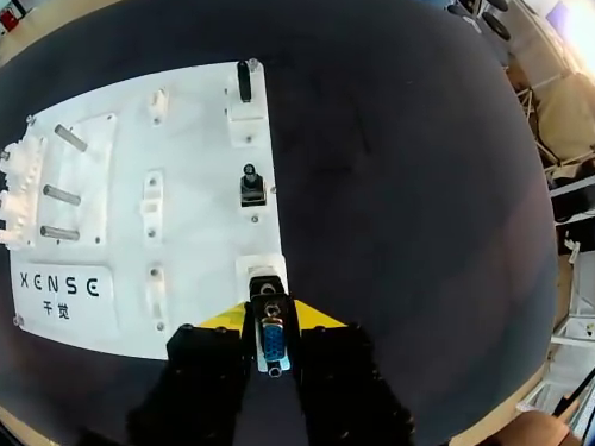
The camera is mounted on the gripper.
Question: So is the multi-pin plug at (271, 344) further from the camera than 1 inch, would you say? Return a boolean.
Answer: True

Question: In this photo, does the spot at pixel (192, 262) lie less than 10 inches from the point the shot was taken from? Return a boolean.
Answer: True

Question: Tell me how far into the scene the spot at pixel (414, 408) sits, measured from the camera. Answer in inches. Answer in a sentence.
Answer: I'd estimate 7.0 inches.

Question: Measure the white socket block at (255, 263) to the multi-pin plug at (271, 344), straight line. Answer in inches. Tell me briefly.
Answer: Approximately 2.4 inches.

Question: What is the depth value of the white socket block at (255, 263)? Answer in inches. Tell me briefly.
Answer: 5.7 inches from the camera.

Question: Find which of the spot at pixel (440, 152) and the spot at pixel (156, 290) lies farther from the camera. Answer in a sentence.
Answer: It would be the spot at pixel (440, 152).

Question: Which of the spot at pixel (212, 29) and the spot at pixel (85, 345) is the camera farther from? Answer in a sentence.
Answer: I think the spot at pixel (212, 29).

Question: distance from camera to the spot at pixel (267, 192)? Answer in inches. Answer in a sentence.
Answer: I'd estimate 7.1 inches.

